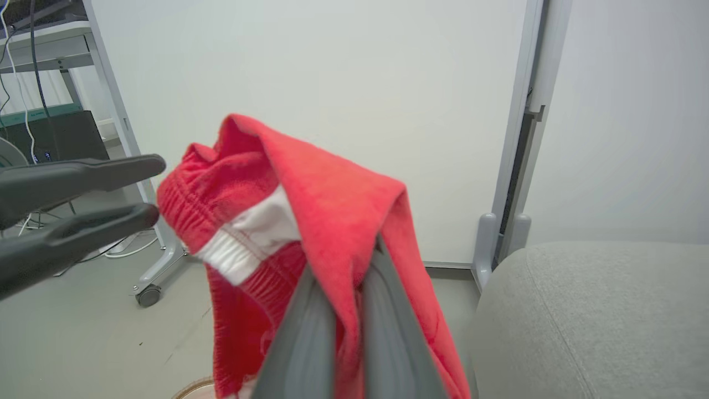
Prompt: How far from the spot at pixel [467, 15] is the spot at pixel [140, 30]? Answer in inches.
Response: Close to 29.0 in.

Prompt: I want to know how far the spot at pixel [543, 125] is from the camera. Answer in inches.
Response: Looks like 22.6 in.

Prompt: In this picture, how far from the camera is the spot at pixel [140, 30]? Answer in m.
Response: That's 0.622 m.

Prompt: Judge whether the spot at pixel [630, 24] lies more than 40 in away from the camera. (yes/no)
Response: no

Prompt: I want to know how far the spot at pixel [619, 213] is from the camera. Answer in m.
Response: The camera is 0.627 m from the spot at pixel [619, 213].

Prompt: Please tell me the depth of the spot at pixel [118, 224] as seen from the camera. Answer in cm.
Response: I'd say 13.7 cm.

